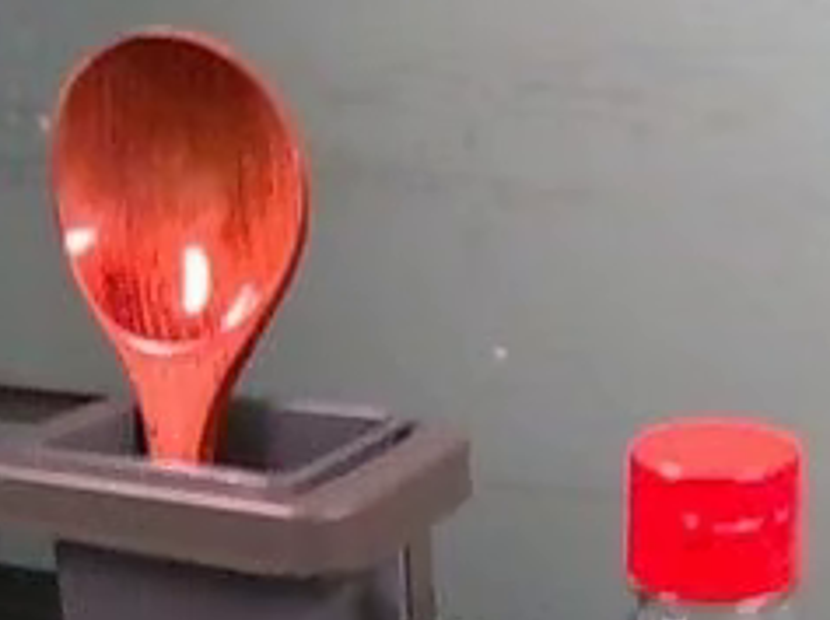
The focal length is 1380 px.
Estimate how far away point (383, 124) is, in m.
0.84
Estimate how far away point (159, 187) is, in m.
0.30
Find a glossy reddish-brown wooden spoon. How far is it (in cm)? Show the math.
Position in the image: (183, 204)
Opposite edges: (154, 29), (220, 426)
Span in the image = √((220 - 154)² + (426 - 29)²) = 402 px
True span ≈ 8.4 cm
Depth = focal length · true span / span in the image = 1380 · 8.4 / 402 = 28.8 cm
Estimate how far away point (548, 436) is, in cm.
85.8
